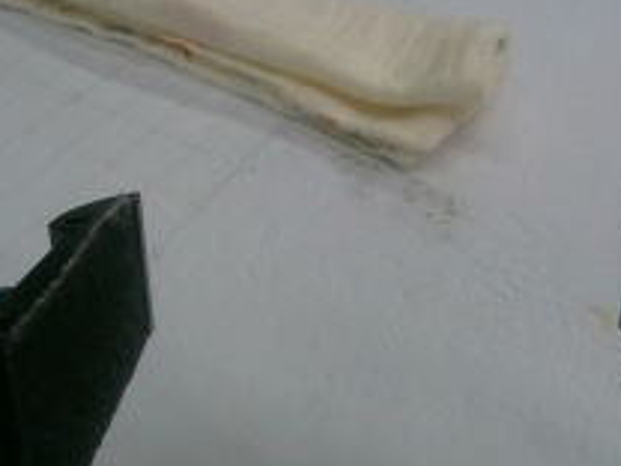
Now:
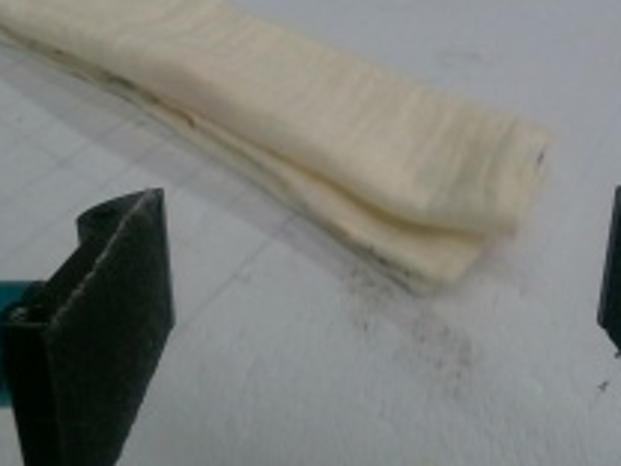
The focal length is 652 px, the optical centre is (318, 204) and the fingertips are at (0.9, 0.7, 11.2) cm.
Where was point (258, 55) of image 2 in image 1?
out of view
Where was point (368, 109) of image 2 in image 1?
[348, 27]
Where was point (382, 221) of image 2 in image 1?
[366, 112]
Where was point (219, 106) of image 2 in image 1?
[215, 29]
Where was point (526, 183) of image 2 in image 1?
[488, 58]
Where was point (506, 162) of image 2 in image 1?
[469, 45]
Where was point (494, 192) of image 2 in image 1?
[461, 67]
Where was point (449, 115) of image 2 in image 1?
[419, 25]
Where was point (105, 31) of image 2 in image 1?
out of view
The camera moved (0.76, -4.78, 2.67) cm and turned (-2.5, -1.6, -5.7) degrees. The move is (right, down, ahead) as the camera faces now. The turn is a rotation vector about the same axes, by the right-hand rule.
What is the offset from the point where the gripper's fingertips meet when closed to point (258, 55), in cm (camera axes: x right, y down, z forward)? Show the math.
In image 1: out of view, so can't triangulate
Depth ≈ 24.9 cm
Right of the camera = (x - centre x) × depth / focal length = (258 - 318) × 24.9 / 652 = -2.3 cm
Down from the camera = (y - centre y) × depth / focal length = (55 - 204) × 24.9 / 652 = -5.7 cm
Offset = (right, down, depth) - fingertips = (-2.3, -5.7, 24.9) - (0.9, 0.7, 11.2) = (-3.2, -6.4, 13.7) cm
Between the fingers? no
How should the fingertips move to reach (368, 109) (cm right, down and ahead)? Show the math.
In image 1: (348, 27)
Lens distortion: small
With the camera's turn undone = (348, 27) rotated by (2.5, 1.6, 5.7) degrees = (386, 1)
Shift in y = 1 - 109 = -108 px
Pixels from centre = 1 - 204 = -203 px
Depth = (focal length × move down - pixels from centre × move ahead) / shift = (652 × (-4.78) - (-203) × 2.67) / (-108) = (-3116.56 - (-542.01)) / (-108) = -2574.55 / (-108) = 23.8 cm
Right of the camera = (x - centre x) × depth / focal length = (368 - 318) × 23.8 / 652 = 1.8 cm
Down from the camera = (y - centre y) × depth / focal length = (109 - 204) × 23.8 / 652 = -3.5 cm
Offset = (right, down, depth) - fingertips = (1.8, -3.5, 23.8) - (0.9, 0.7, 11.2) = (0.9, -4.2, 12.6) cm
Between the fingers? no
